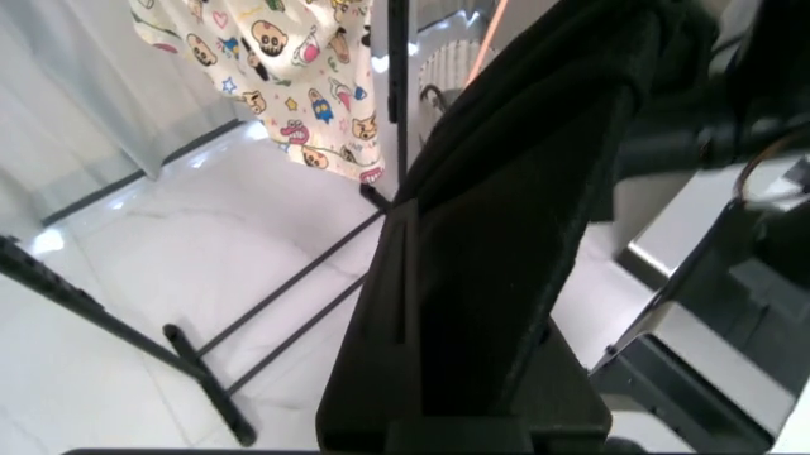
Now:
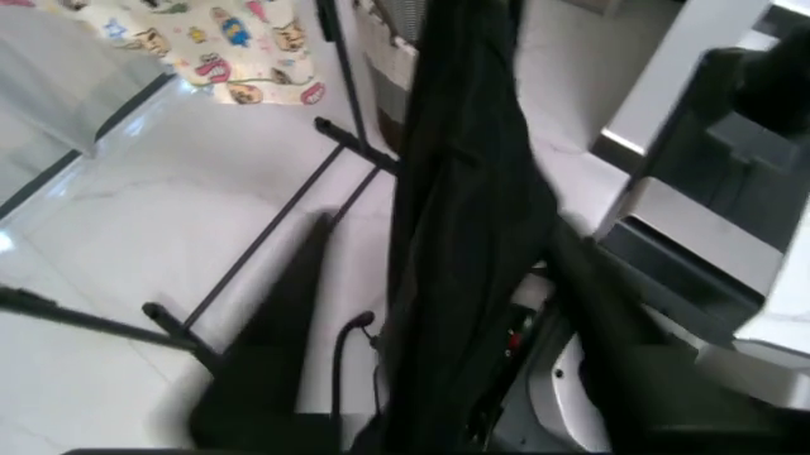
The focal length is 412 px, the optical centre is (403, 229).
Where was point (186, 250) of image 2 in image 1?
[217, 281]
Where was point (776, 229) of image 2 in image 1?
[793, 373]
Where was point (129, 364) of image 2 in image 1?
[136, 381]
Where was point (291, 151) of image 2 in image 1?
[333, 208]
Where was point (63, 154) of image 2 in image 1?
[131, 172]
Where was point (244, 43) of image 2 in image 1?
[327, 120]
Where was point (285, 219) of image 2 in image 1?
[315, 270]
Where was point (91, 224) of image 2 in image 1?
[137, 239]
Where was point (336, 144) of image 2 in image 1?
[375, 210]
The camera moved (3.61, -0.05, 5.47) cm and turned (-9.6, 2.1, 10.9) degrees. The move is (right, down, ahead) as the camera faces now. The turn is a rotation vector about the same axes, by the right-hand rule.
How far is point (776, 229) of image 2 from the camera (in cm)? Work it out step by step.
Match in image 1: (793, 373)
Lens distortion: small
Corrected for the turn = (793, 373) rotated by (9.6, -2.1, -10.9) degrees = (768, 227)
Parallax in x = 768 - 776 = -8 px, too small to triangulate
Depth by eye ~ 38.5 cm
